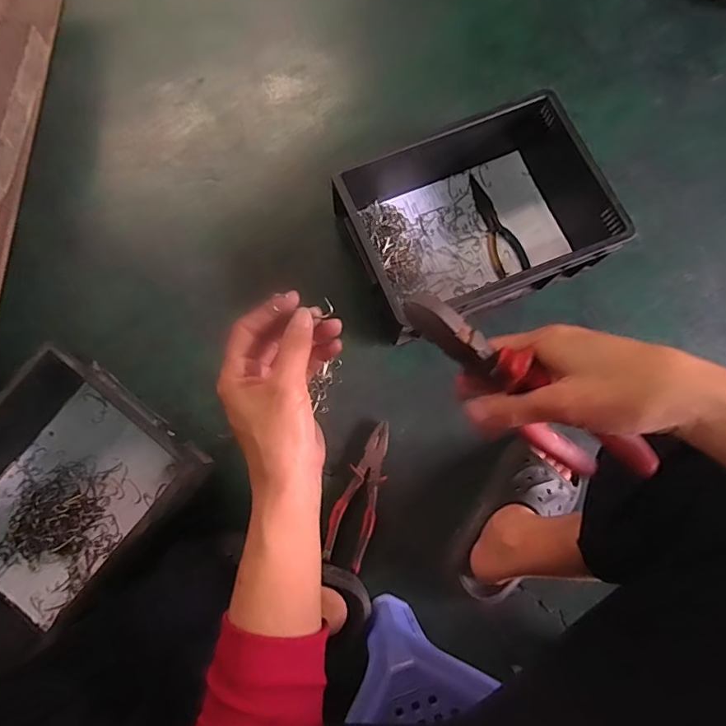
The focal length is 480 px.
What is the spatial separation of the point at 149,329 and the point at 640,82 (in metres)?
0.89

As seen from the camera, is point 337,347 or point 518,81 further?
point 518,81

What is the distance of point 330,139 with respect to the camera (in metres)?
0.77

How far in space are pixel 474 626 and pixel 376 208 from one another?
0.60 meters

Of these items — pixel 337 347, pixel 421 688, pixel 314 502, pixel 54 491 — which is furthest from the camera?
pixel 54 491

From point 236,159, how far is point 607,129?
60.5cm

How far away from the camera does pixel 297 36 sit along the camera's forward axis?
815 mm

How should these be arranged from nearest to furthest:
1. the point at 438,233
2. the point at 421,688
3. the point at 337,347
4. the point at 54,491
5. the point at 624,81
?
the point at 337,347 < the point at 421,688 < the point at 54,491 < the point at 438,233 < the point at 624,81

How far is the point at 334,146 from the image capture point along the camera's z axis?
768mm

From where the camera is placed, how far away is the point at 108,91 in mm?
792

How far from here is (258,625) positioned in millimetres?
276

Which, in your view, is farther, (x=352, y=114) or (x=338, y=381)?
(x=352, y=114)

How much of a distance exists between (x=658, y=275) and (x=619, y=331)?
0.10 metres

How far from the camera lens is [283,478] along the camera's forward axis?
0.925 feet

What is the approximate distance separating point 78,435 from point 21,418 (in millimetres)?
92

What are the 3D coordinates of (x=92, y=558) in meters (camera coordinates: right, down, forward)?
(-0.365, 0.263, 0.615)

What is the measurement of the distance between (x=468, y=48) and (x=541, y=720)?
1.00 meters

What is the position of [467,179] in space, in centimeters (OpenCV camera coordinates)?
(16.4, -29.1, 77.9)

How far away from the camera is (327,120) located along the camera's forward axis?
776mm

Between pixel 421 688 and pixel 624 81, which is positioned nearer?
pixel 421 688

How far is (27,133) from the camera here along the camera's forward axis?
744mm

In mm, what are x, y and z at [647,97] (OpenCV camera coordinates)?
(463, -436, 829)

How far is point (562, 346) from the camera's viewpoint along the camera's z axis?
27.1 cm
